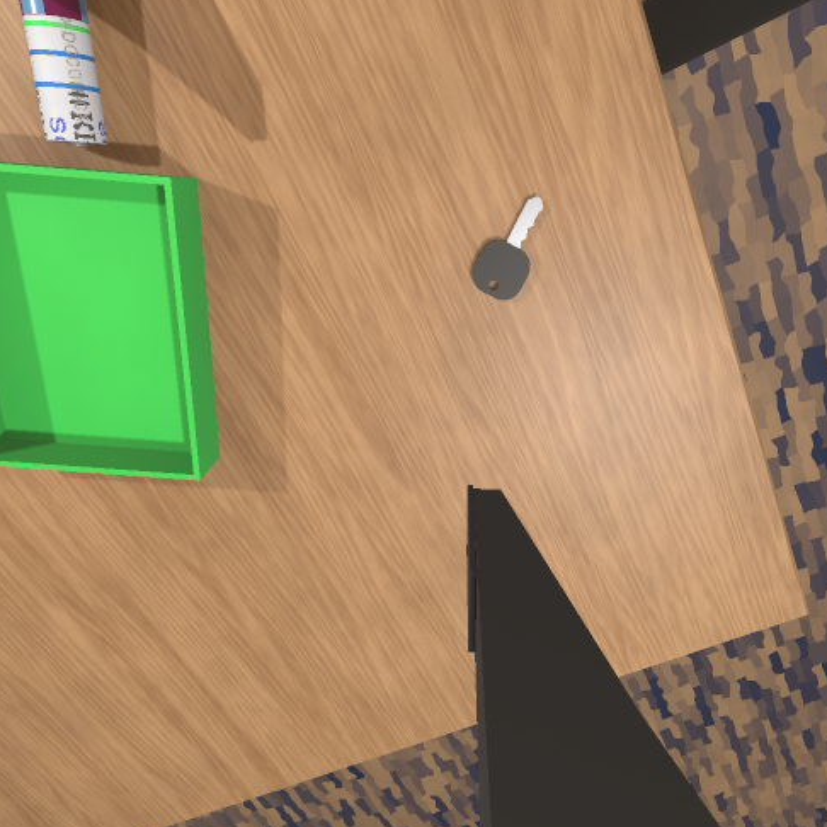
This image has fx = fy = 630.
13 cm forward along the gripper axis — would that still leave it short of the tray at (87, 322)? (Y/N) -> Y
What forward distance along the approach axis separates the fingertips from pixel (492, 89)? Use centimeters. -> roughly 18.0 cm
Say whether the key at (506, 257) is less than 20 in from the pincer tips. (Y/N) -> Y
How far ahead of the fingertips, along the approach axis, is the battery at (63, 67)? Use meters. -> roughly 0.158 m
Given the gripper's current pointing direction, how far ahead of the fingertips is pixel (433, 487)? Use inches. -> roughly 7.1 in
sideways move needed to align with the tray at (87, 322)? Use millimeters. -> 120 mm left
